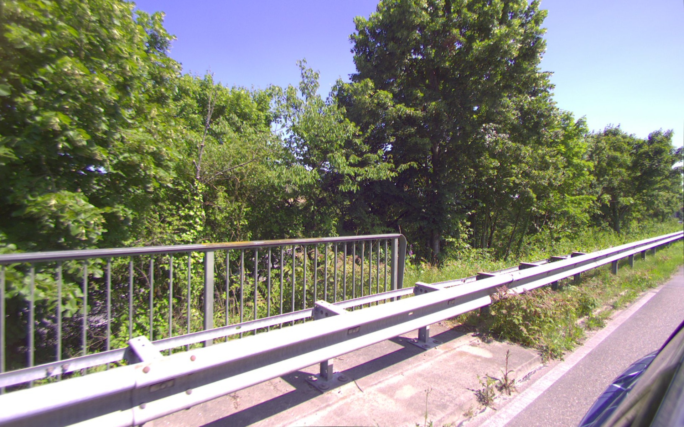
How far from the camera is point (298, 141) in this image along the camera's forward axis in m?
8.50

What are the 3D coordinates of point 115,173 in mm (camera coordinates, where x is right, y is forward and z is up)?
(-3064, 4887, 483)

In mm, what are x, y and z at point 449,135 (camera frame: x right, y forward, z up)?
(3103, 9838, 1990)

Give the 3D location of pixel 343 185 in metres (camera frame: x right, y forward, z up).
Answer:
(0.13, 8.21, 0.53)

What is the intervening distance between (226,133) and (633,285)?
932 cm

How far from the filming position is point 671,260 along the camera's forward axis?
406 inches

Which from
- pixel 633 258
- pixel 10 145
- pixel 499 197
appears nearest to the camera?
pixel 10 145

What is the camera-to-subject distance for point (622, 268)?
349 inches

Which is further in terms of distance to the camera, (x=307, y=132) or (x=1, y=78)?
(x=307, y=132)

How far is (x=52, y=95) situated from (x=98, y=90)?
0.53m

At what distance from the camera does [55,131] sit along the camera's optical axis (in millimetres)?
3353

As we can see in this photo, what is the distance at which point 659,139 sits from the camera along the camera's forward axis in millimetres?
25646

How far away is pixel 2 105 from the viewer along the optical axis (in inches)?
142

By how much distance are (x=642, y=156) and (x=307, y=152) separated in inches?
1123

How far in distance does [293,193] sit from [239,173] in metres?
1.56

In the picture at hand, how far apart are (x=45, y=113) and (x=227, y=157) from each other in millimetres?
3331

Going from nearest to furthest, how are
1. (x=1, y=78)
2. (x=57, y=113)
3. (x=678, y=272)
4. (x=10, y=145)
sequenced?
(x=57, y=113), (x=10, y=145), (x=1, y=78), (x=678, y=272)

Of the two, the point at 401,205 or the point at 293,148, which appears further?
the point at 401,205

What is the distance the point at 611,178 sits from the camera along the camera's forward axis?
25232 mm

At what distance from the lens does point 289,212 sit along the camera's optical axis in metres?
8.85

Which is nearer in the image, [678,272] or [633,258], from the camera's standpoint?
[678,272]

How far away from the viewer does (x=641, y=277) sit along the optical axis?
7.61 metres

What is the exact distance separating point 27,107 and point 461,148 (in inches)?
444
